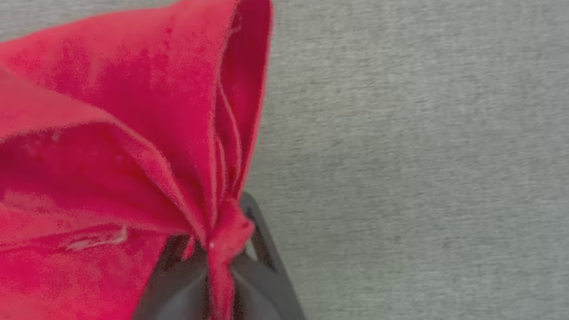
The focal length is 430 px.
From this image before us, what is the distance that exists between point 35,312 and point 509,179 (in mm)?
179

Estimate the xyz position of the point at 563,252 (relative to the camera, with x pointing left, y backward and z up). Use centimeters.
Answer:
(-9.9, -17.3, -3.2)

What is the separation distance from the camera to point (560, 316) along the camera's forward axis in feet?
0.562

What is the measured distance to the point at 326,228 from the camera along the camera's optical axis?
0.547ft

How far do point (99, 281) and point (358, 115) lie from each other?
0.113 meters

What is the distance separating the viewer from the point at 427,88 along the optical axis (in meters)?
0.171

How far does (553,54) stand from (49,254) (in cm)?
20.2

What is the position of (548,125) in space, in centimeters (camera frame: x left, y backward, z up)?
(-9.6, -17.5, 1.3)

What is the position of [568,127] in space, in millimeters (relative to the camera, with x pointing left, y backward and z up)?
(-104, -175, 12)

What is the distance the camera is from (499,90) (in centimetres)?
17.3

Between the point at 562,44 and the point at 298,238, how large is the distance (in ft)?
0.408

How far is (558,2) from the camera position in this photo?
0.178m

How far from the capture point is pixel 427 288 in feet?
0.551

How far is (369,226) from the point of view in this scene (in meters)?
0.168

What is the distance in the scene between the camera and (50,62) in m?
0.138

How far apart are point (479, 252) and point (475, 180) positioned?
1.03 inches

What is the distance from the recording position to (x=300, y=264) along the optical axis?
0.543 feet

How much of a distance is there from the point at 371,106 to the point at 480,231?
2.32 inches
